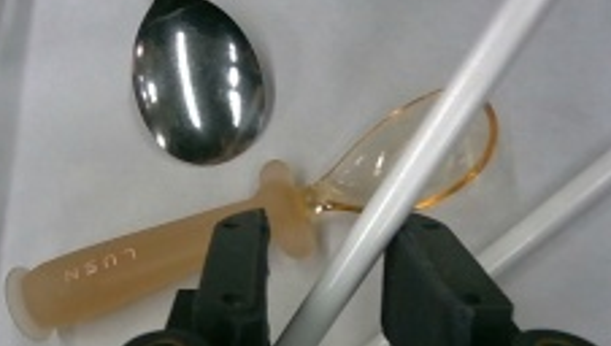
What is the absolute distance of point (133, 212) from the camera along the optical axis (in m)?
0.167

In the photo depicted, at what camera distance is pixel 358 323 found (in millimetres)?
144

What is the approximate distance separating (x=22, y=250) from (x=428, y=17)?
13.6 centimetres

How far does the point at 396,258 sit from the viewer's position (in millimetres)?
95

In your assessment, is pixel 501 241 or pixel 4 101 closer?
pixel 501 241

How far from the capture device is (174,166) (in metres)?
0.169

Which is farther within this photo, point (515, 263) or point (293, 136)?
point (293, 136)

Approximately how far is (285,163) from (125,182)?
5.0 cm

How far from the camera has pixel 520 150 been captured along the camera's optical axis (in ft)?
0.497

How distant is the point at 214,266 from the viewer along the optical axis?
8.7cm

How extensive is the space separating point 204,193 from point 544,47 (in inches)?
3.91

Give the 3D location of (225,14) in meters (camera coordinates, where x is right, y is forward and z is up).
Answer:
(-0.023, 0.169, 0.045)

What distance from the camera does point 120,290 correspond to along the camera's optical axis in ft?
0.482

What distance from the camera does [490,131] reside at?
138 millimetres

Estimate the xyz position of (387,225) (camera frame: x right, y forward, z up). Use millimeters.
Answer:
(13, 94, -8)

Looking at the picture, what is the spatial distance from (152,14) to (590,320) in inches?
5.49

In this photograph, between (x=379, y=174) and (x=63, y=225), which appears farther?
(x=63, y=225)

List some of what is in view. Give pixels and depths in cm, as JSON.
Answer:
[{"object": "amber plastic spoon", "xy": [166, 258], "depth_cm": 14.7}, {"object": "steel spoon", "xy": [196, 77], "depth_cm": 16.7}, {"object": "chopstick", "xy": [436, 122], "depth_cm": 9.2}]
